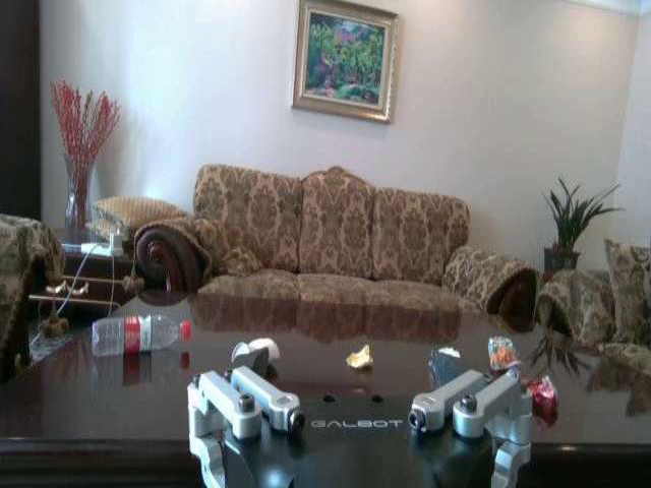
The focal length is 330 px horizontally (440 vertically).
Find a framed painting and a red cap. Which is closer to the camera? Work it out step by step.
Framed painting: pixel (344, 75), depth ≈ 262.7 cm
Red cap: pixel (186, 325), depth ≈ 84.4 cm
Compare the depths: 84.4 < 262.7
Answer: red cap
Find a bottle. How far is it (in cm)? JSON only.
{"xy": [132, 334], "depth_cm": 76.1}
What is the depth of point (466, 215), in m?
2.52
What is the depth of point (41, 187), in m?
2.39
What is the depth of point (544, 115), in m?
2.87
